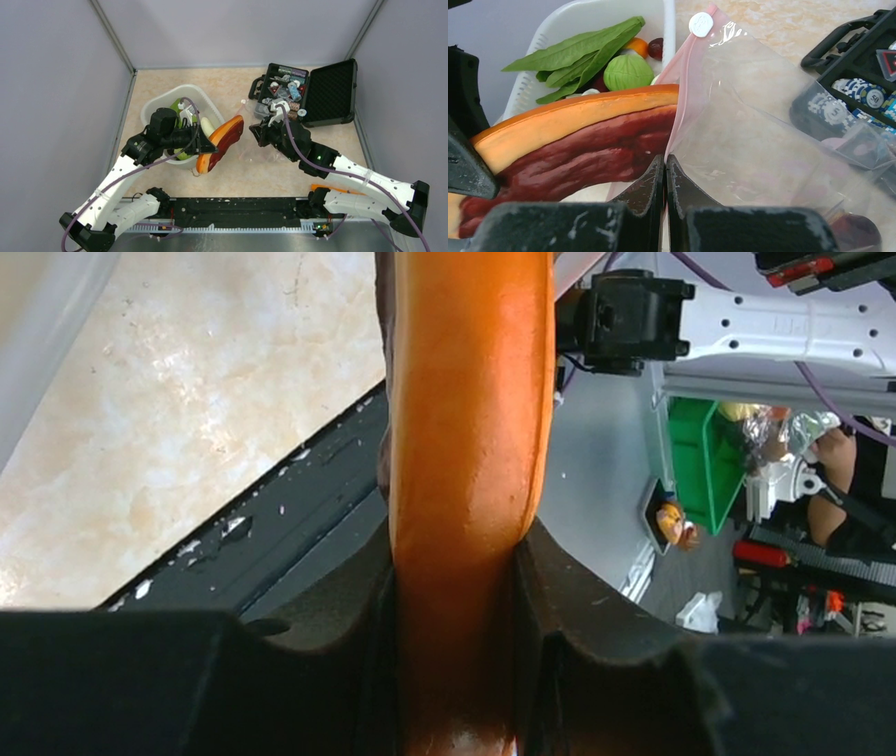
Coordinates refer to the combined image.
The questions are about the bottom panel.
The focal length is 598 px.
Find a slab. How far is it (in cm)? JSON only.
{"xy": [468, 352], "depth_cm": 10.0}
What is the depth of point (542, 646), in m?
0.074
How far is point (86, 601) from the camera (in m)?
0.313
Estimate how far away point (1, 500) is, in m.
0.277
